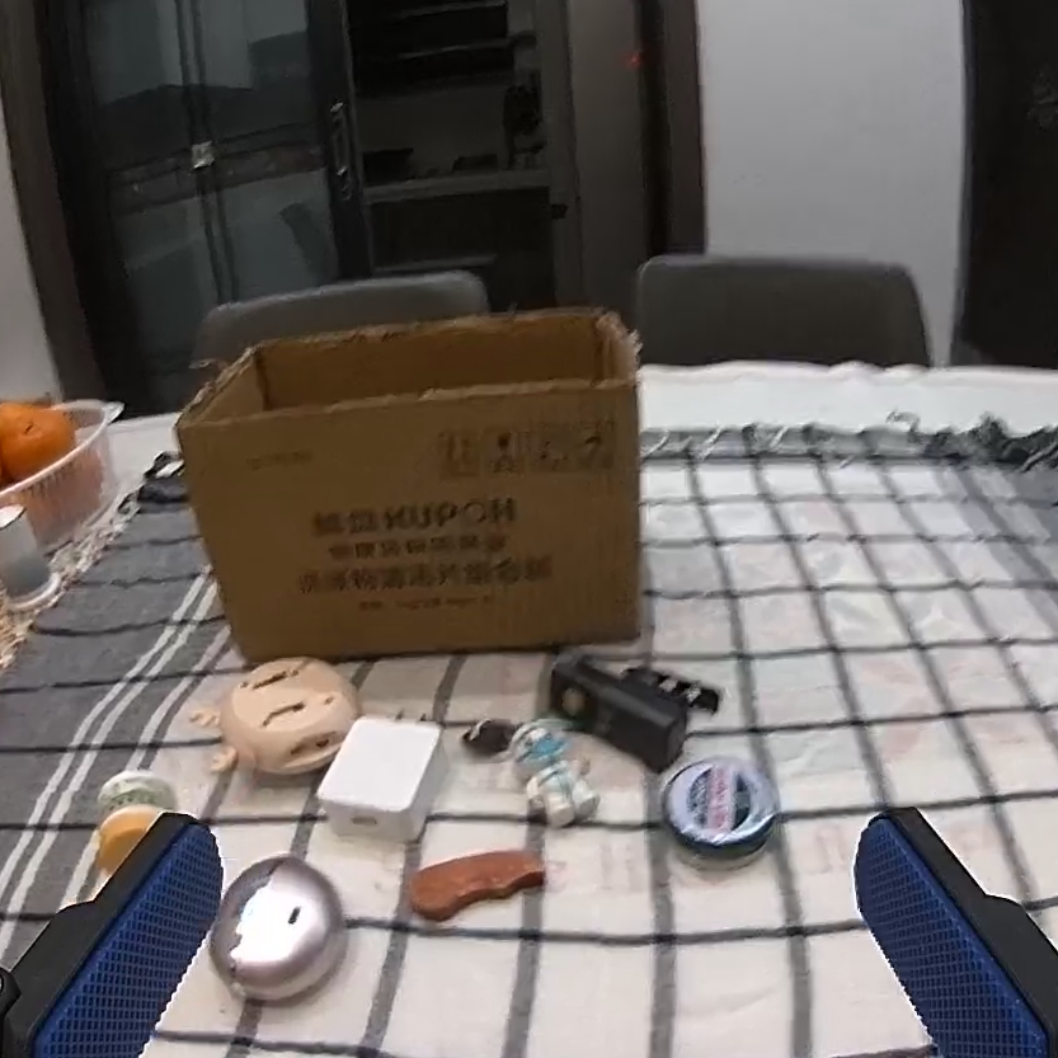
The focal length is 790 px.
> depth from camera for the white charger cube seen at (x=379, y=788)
The depth is 327 mm.
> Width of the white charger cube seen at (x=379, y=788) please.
About 50 mm, judging by the image.
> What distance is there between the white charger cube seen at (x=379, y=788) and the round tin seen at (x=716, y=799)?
144 mm
